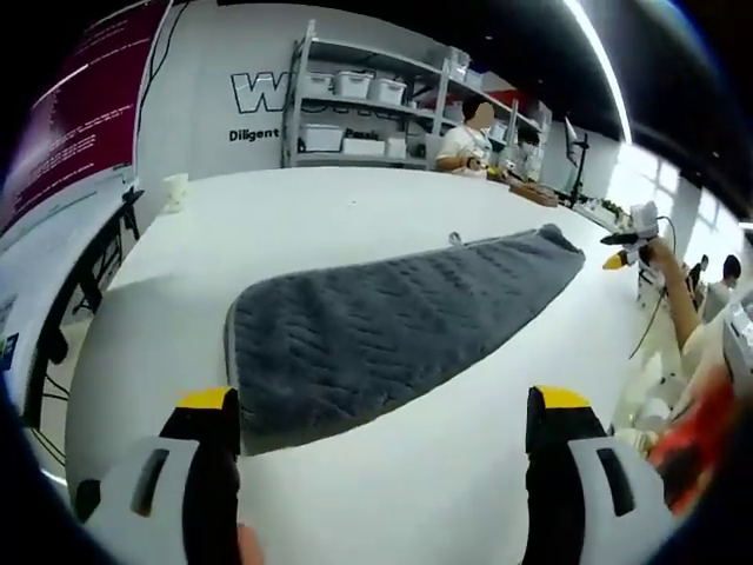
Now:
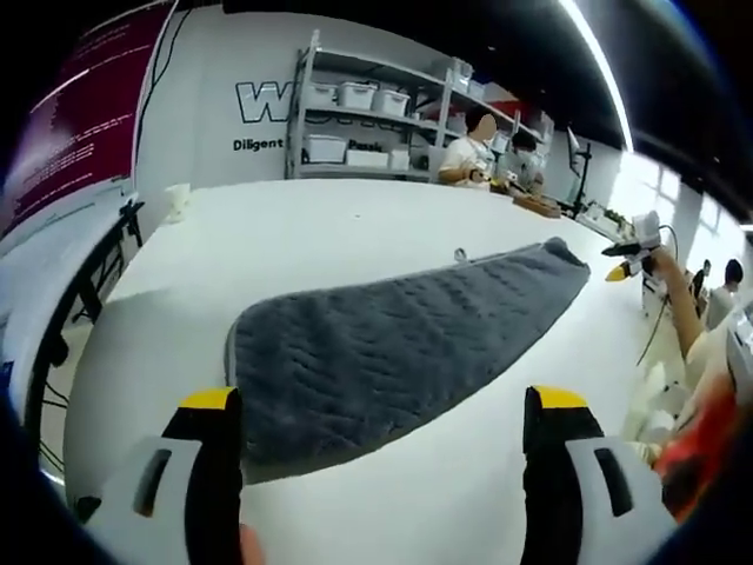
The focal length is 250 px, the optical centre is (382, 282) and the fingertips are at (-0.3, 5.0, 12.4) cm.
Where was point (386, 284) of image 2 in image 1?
[380, 264]
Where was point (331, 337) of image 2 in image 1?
[326, 314]
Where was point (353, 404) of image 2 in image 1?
[348, 376]
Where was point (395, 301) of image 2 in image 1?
[390, 280]
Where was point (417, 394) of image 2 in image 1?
[409, 367]
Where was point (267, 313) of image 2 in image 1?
[265, 292]
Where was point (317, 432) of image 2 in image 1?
[312, 402]
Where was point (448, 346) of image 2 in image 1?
[441, 323]
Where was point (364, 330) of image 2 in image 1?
[359, 307]
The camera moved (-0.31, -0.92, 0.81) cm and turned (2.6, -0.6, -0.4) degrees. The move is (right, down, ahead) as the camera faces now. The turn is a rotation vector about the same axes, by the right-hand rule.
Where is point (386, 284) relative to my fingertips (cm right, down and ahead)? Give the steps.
Match in image 1: (380, 264)
Lens distortion: small
With the camera's turn undone = (380, 264) rotated by (-2.6, 0.6, 0.4) degrees = (383, 275)
Shift in y = 275 - 284 = -9 px, too small to triangulate
Estimated depth ~ 29.8 cm
Right of the camera = (x - centre x) * depth / focal length = (386 - 382) * 29.8 / 250 = 0.5 cm
Down from the camera = (y - centre y) * depth / focal length = (284 - 282) * 29.8 / 250 = 0.2 cm
Offset = (right, down, depth) - fingertips = (0.5, 0.2, 29.8) - (-0.3, 5.0, 12.4) = (0.8, -4.8, 17.4) cm
Is that point where the fingertips would close? no
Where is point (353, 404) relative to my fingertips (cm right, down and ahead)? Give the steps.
Match in image 1: (348, 376)
Lens distortion: too large to triangulate
Estimated depth ~ 15.3 cm
Right of the camera ~ -1.9 cm
Down from the camera ~ 8.2 cm
Offset = (right, down, depth) - fingertips = (-1.9, 8.2, 15.3) - (-0.3, 5.0, 12.4) = (-1.6, 3.2, 2.9) cm
Is that point where the fingertips would close? no
